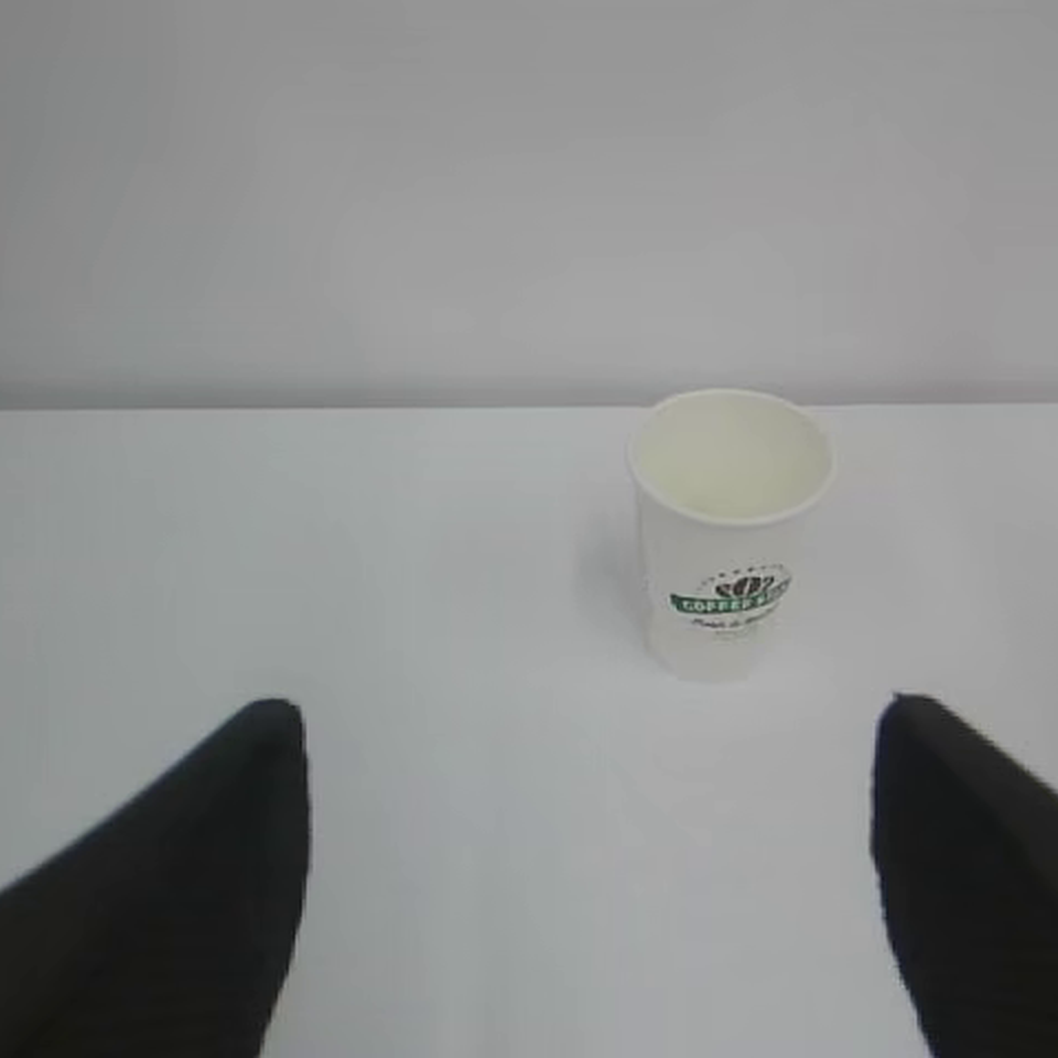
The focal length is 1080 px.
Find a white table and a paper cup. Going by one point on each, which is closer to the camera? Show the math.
White table: at (307, 574), depth ≈ 57.3 cm
Paper cup: at (730, 530), depth ≈ 43.4 cm
Comparison: 43.4 < 57.3
Closer to the camera: paper cup
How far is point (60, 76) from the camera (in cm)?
56.8
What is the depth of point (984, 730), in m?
0.502
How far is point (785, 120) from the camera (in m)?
0.591
